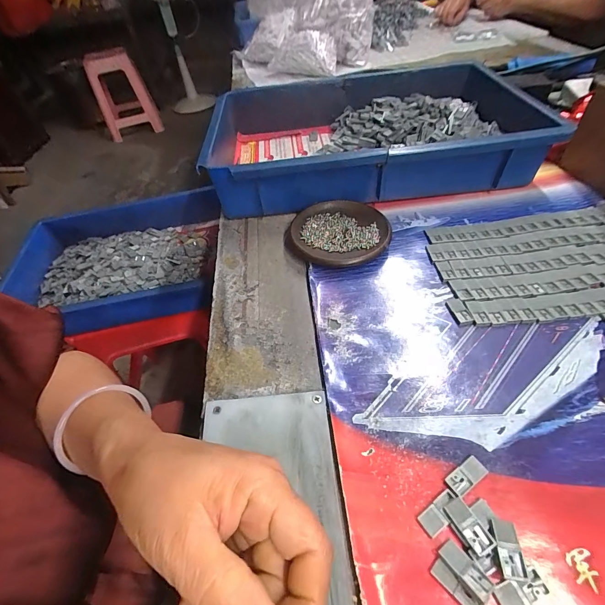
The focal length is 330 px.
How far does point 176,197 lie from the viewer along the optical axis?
0.700 m

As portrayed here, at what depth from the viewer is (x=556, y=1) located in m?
1.011

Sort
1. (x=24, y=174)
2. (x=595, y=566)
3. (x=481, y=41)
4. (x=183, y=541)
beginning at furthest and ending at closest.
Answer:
1. (x=24, y=174)
2. (x=481, y=41)
3. (x=595, y=566)
4. (x=183, y=541)

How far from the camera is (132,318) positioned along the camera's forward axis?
0.549 metres

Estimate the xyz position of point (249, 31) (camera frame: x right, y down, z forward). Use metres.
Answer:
(-0.164, -0.830, 1.010)

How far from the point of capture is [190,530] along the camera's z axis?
5.53 inches

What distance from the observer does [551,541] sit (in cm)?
19.3

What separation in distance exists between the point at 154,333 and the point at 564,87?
825mm

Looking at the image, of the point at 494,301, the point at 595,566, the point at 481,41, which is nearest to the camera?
the point at 595,566

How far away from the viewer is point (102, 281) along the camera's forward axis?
592 millimetres

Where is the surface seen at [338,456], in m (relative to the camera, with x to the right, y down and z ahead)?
(0.025, 0.108, 0.229)

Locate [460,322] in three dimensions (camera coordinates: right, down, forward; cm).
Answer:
(14.3, 1.8, 29.8)

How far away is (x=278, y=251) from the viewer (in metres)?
0.388

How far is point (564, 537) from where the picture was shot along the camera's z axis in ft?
0.637

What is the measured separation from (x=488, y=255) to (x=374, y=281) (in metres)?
0.127

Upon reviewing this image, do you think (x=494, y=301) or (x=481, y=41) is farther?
(x=481, y=41)

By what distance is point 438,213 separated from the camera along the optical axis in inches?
16.11

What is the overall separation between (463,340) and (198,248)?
1.771ft

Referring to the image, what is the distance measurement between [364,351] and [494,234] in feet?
0.707

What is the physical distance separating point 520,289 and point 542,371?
0.089 meters

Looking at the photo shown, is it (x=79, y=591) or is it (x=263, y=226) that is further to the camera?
(x=263, y=226)

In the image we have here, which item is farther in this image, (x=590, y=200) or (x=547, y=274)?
(x=590, y=200)

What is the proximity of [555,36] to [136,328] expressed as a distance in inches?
48.57
